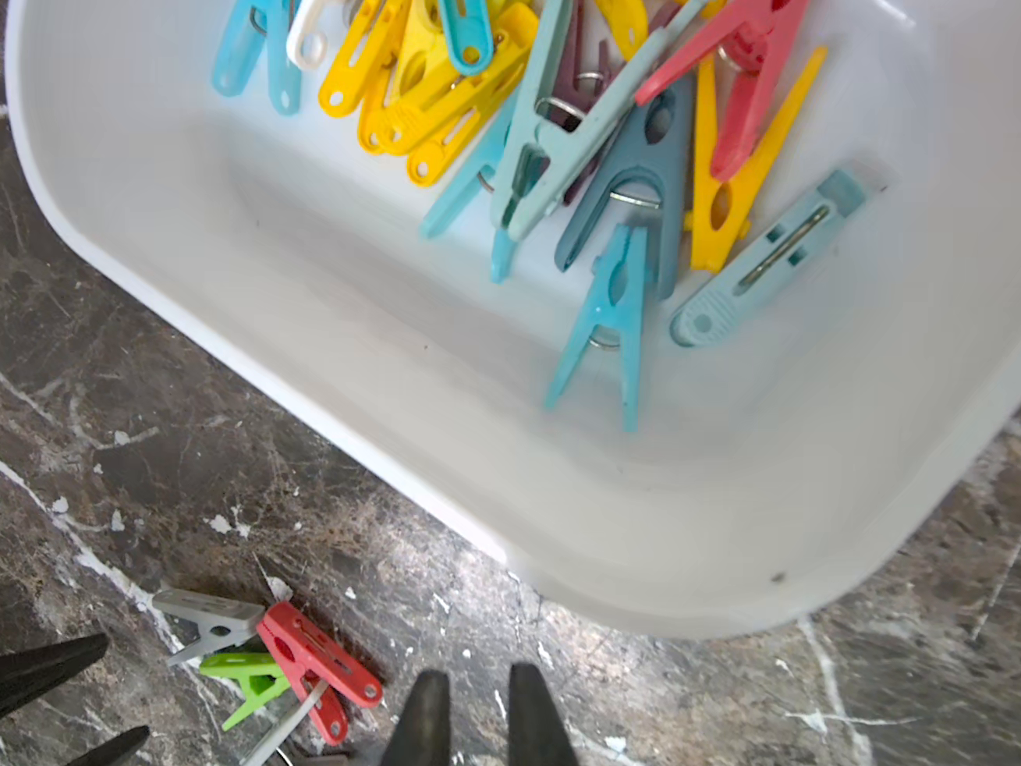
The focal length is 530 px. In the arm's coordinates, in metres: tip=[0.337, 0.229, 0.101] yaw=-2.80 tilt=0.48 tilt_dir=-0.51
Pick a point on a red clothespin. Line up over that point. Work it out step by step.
Red clothespin: at (756, 25)
Spot straight below the gripper: (564, 529)
Error right in the picture: about 0.048 m
Error up in the picture: about 0.131 m
Picture right, in the arm's axes = (cos(yaw), sin(yaw)) = (cos(-2.80), sin(-2.80)) = (-0.942, -0.335)
Picture up, in the arm's axes = (-sin(yaw), cos(yaw)) = (0.335, -0.942)
Move = error right * picture right + error up * picture up = 0.048 * (-0.942, -0.335) + 0.131 * (0.335, -0.942) = (-0.001, -0.139) m
New position = tip + move = (0.337, 0.229) + (-0.001, -0.139) = (0.336, 0.090) m
Length of the move = sqrt((-0.001)^2 + (-0.139)^2) = 0.139 m
Lined up before moving (within 0.02 m)? 0.139 >= 0.02, so no
